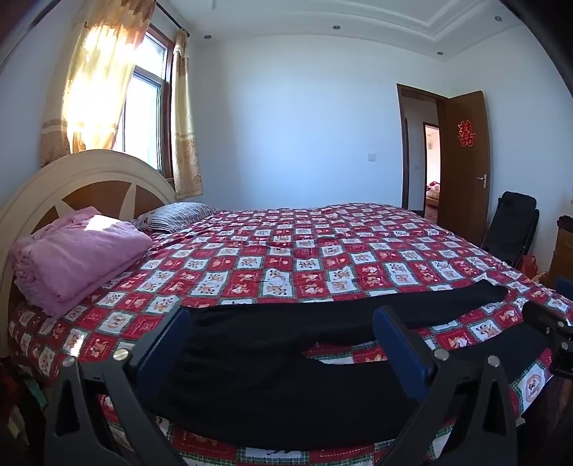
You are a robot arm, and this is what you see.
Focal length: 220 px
> Depth estimate for the point at (140, 104), please. In metres, please. Roughly is fine. Number only.
1.3
> From where this photo was taken, how far away is the point at (457, 291) in metres? Roughly is fine. Number only.
0.4
> Estimate how far from the lens the point at (425, 119) is. In metres, please. Roughly is fine. Number only.
3.3
> For my depth test, please say which of the point at (188, 115) and the point at (342, 134) is the farther object.
point at (342, 134)
> How far does the point at (235, 394) sit from the point at (188, 115) in metres? Roughly is fine. Number only.
2.1
> Work out how far the point at (323, 373) is from the camera's viewpoint. In metres, please. Roughly is fine. Number only.
0.3
